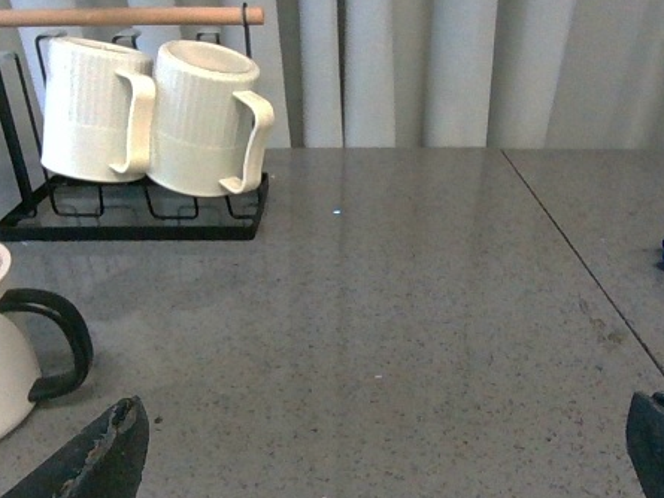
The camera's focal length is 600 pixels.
[INFO] farther one between the rack at pixel (129, 216) and the point at (78, 316): rack at pixel (129, 216)
[INFO] proximity winner the point at (237, 494) vs the point at (640, 437): point at (640, 437)
[INFO] the point at (290, 134) observed depth (inches): 29
[INFO] the point at (470, 379) depth value (inches): 14
[INFO] the point at (306, 181) z-depth (inches): 25
[INFO] the point at (476, 410) camera depth (inches): 13
